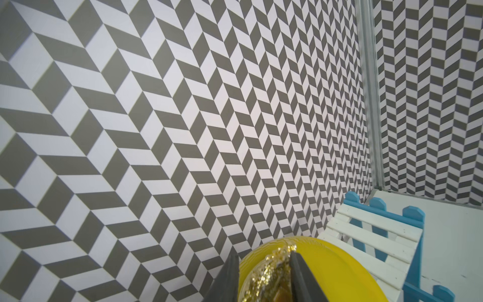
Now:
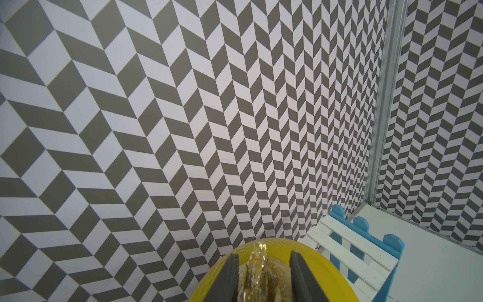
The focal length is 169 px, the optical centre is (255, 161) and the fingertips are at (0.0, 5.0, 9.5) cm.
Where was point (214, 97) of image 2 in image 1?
[215, 116]
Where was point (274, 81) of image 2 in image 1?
[266, 91]
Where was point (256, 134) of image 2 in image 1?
[259, 143]
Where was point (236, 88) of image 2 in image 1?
[234, 104]
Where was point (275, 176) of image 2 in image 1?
[283, 179]
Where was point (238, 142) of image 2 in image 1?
[244, 153]
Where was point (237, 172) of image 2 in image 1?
[248, 182]
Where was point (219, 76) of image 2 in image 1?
[217, 96]
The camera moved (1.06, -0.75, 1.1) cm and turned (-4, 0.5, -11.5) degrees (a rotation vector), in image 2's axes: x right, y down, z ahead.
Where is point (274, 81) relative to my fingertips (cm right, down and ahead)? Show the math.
Same point in image 1: (266, 91)
Lens distortion: small
With the camera's turn undone = (266, 91) rotated by (4, -0.5, 11.5) degrees = (280, 81)
Parallax in x = 280 - 274 = 6 px, too small to triangulate
Depth by eye: about 27.8 cm
Right of the camera: about 3.0 cm
Down from the camera: about -12.5 cm
From the fingertips = (right, down, depth) - fingertips = (3.0, -12.5, 27.8) - (0.0, 5.0, 9.5) = (3.0, -17.5, 18.3) cm
Between the fingers? no
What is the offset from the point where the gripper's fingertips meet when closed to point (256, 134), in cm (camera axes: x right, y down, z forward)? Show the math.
Same point in image 1: (259, 143)
Lens distortion: small
With the camera's turn undone = (259, 143) rotated by (4, -0.5, 11.5) degrees = (262, 132)
Parallax in x = 262 - 256 = 6 px, too small to triangulate
Depth by eye: about 28.6 cm
Right of the camera: about 0.2 cm
Down from the camera: about -4.3 cm
From the fingertips = (right, down, depth) - fingertips = (0.2, -4.3, 28.6) - (0.0, 5.0, 9.5) = (0.2, -9.3, 19.1) cm
Between the fingers? no
